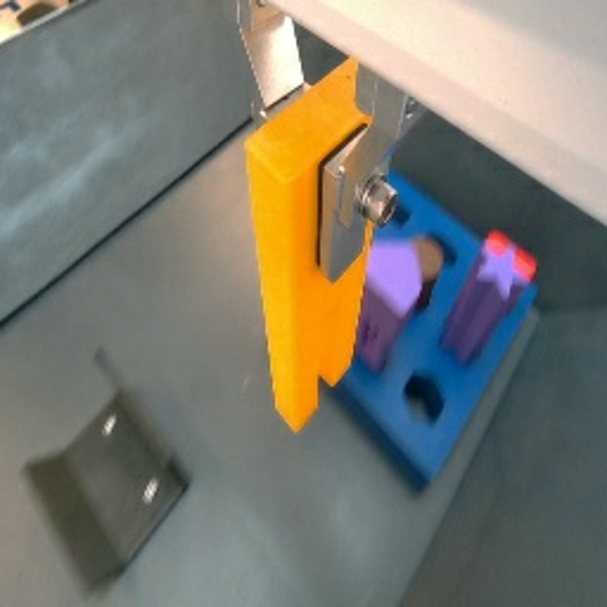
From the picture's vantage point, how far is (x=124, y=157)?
1.732 feet

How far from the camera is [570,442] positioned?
343 mm

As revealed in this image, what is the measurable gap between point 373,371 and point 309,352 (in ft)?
0.704

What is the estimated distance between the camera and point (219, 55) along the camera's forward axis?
597 mm

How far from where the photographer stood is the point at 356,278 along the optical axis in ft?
0.607

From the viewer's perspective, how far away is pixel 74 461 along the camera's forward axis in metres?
0.390

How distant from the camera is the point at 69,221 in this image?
19.52 inches

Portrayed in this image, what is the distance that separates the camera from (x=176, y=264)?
50.7 cm

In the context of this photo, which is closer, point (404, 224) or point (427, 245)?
point (427, 245)

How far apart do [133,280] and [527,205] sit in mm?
507

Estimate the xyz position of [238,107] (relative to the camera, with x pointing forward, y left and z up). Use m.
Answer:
(0.618, 0.098, 0.246)

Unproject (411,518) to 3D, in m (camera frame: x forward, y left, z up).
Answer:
(0.377, -0.118, -0.165)

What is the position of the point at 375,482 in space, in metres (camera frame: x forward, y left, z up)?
(0.391, -0.084, -0.143)

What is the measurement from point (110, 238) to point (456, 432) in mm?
484

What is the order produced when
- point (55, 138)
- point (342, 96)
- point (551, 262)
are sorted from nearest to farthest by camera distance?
point (342, 96), point (551, 262), point (55, 138)

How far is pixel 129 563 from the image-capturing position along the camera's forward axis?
0.358 meters

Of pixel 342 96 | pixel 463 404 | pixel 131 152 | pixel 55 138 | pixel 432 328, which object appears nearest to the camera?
pixel 342 96

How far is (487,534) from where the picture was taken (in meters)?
0.334

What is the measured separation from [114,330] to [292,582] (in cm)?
30.6

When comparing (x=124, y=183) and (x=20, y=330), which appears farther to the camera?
(x=124, y=183)

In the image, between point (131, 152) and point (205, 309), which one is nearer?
point (205, 309)

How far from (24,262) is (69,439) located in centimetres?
19.4

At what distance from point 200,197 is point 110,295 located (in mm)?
167
